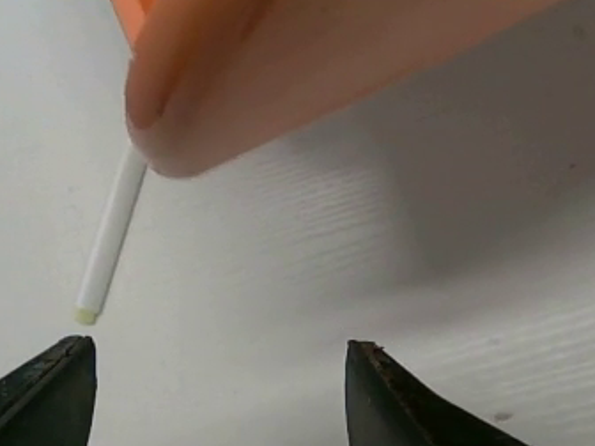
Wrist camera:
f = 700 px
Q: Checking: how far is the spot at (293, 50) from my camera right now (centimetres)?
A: About 9cm
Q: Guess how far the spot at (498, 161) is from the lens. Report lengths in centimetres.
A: About 29cm
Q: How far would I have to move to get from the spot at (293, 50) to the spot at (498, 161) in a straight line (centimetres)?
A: About 21cm
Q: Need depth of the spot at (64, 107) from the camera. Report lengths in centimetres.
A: About 33cm
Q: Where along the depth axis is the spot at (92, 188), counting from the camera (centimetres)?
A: About 33cm
